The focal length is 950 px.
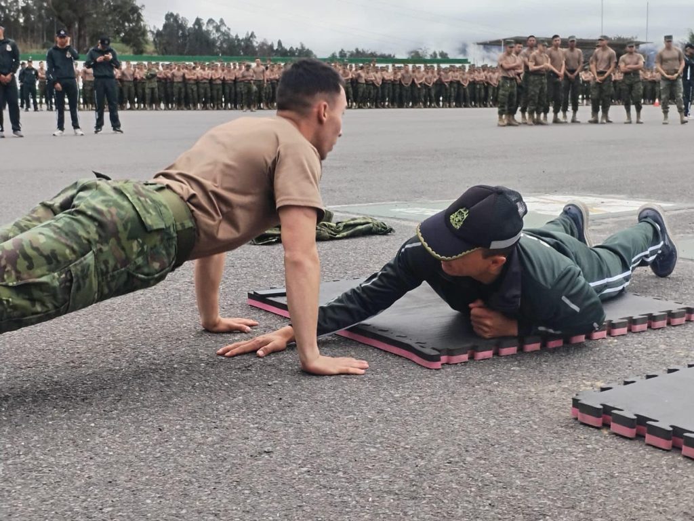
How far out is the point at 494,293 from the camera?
331cm

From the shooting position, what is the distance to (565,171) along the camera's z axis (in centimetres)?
1048

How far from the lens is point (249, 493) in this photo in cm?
221

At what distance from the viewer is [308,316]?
3037 mm

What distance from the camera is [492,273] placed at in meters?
3.21

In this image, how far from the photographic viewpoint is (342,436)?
2.59 meters

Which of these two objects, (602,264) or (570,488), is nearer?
(570,488)

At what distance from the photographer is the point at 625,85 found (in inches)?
933

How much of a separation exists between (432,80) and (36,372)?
40172 millimetres

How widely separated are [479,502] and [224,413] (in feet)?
2.98

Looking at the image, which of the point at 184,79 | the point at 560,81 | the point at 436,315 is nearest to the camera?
the point at 436,315

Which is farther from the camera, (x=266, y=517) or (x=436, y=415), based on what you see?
(x=436, y=415)

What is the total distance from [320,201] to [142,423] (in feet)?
3.03

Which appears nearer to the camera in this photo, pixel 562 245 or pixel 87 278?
pixel 87 278

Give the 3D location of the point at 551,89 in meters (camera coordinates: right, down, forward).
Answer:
(4.90, -4.10, 22.89)

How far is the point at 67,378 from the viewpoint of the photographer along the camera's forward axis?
3.11 m

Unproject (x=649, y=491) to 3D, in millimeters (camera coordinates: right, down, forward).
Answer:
(704, 537, 2221)

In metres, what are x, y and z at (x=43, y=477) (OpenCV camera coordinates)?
(-0.73, 0.53, 2.31)

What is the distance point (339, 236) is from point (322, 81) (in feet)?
9.31

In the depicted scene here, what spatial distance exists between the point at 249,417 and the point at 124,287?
0.59 m

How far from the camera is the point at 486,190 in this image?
10.3ft

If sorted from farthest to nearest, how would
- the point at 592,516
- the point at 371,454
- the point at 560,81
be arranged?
1. the point at 560,81
2. the point at 371,454
3. the point at 592,516

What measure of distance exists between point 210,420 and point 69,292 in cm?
56
